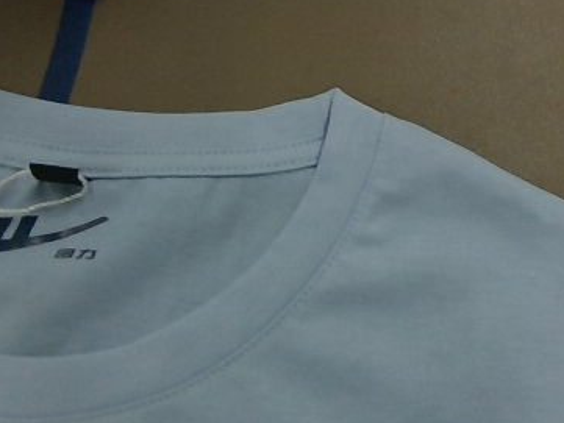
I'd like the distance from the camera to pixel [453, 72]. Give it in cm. Approximately 24.6 cm.
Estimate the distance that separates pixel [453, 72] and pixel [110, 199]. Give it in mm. Around 123 mm, point to point.
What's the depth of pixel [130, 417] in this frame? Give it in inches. That's 8.4 in.
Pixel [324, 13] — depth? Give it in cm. 25.3 cm.
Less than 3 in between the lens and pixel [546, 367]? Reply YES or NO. NO
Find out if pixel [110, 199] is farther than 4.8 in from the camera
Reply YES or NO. YES
